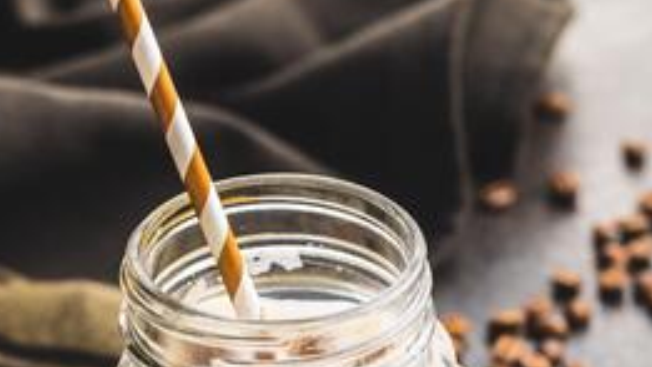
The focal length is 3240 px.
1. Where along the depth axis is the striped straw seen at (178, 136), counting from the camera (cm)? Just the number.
70
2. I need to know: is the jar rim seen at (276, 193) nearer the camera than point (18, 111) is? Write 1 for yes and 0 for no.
1
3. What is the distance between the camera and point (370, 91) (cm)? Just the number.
97
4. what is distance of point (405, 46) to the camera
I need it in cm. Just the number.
96
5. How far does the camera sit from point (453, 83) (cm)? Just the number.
97
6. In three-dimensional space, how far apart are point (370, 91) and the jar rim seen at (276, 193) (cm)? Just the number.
22
